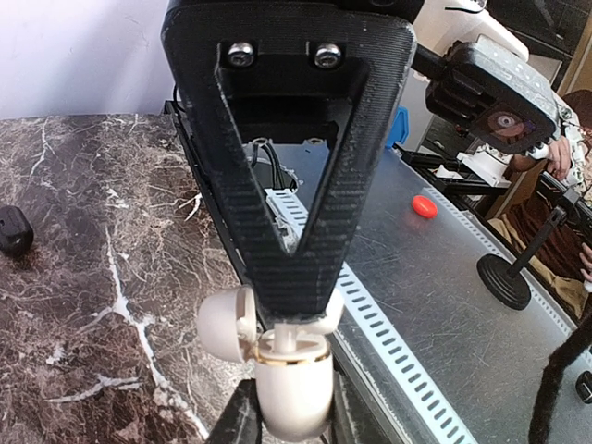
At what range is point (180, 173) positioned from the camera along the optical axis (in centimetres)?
40.4

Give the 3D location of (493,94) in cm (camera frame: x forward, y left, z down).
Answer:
(9.2, -7.4, -4.6)

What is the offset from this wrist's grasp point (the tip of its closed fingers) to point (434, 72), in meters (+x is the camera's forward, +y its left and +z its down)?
(0.007, -0.051, -0.109)

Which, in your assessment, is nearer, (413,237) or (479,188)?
(413,237)

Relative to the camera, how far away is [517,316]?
1.206 feet

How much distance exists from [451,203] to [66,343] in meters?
0.678

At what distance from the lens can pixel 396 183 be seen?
0.584 m

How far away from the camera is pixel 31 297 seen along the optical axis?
199mm

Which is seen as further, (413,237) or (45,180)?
(413,237)

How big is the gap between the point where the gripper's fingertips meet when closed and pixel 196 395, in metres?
0.139

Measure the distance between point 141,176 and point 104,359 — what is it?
0.249 metres

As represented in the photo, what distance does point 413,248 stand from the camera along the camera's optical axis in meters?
0.422

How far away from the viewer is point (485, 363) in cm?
28.4

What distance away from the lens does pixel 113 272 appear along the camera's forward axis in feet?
0.827

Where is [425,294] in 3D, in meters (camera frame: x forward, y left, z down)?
(0.350, -0.165, 0.085)

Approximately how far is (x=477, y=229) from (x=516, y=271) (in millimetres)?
163

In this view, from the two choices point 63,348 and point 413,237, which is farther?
point 413,237

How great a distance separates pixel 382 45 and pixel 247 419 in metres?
0.101

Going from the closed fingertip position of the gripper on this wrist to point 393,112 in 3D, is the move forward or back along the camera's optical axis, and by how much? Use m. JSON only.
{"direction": "back", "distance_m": 0.017}

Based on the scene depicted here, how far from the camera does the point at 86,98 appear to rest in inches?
19.84

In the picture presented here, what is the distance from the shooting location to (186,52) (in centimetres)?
6.7

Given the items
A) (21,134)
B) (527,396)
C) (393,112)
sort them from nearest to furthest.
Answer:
(393,112) < (527,396) < (21,134)

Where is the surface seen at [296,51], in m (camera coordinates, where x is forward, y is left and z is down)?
(0.070, -0.002, -0.042)

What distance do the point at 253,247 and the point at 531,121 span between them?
11.1cm

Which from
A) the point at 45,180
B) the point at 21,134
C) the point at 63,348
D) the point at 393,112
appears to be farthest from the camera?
the point at 21,134

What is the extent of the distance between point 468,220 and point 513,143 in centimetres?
53.3

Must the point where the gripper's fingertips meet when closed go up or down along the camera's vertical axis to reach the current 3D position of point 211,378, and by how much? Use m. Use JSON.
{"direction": "down", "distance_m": 0.060}
